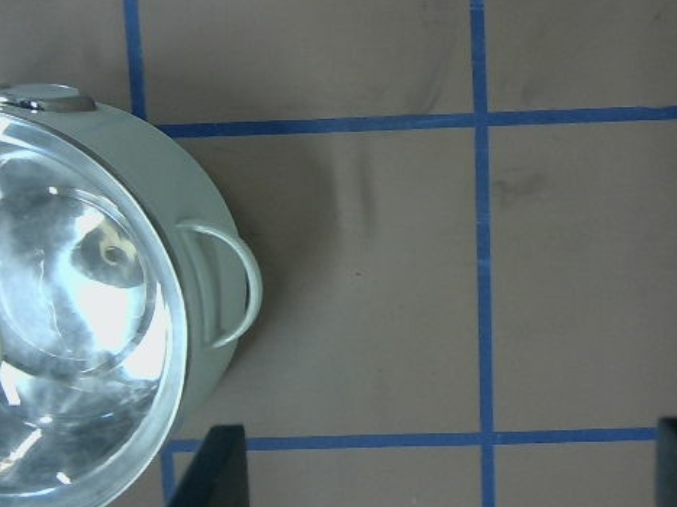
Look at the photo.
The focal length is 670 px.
Query: Is the pot seen at 92,299 leftwards compared to the claw?
Options: Yes | No
Result: Yes
Query: Along the approach axis only, how far from the fingertips to the pot seen at 92,299?
Options: 27.6 cm | 49.7 cm
Result: 27.6 cm
